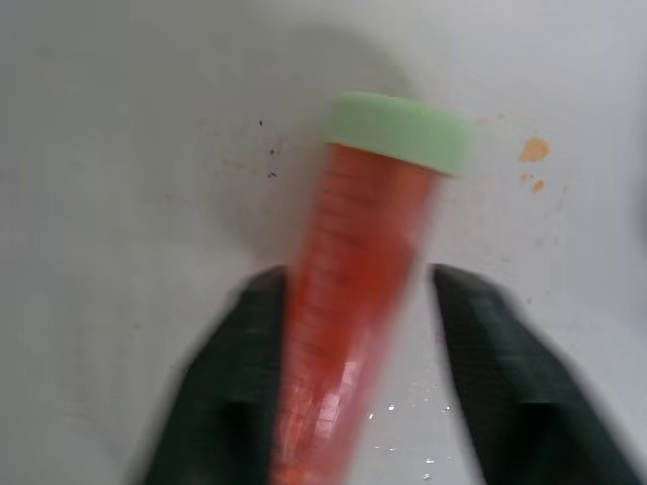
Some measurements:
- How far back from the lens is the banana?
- I can't tell, because I don't see any banana.
- Camera distance of the surface at 396,229?
- 9.5 cm
- Between the surface at 326,393 and the surface at 173,283, what's the distance?
- 5.2 cm
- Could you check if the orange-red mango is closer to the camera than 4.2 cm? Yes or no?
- I can't find the orange-red mango in this picture.
- When you look at this picture and think about how far things are from the camera, which would you say is nearer, the surface at 541,259 or the green cap?
- The green cap
